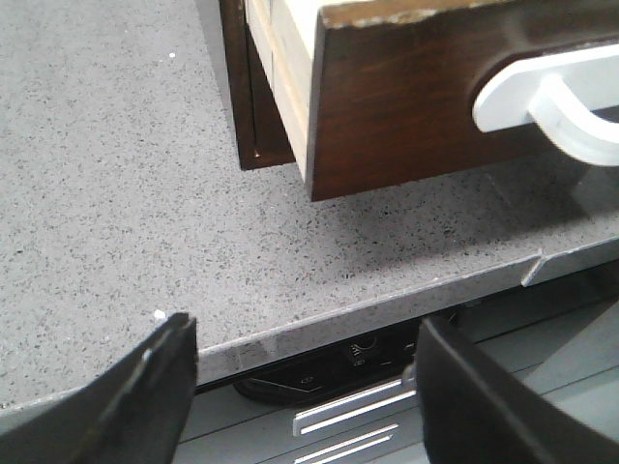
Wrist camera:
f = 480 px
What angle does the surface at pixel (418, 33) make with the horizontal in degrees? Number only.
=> 89
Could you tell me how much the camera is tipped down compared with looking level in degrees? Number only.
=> 56
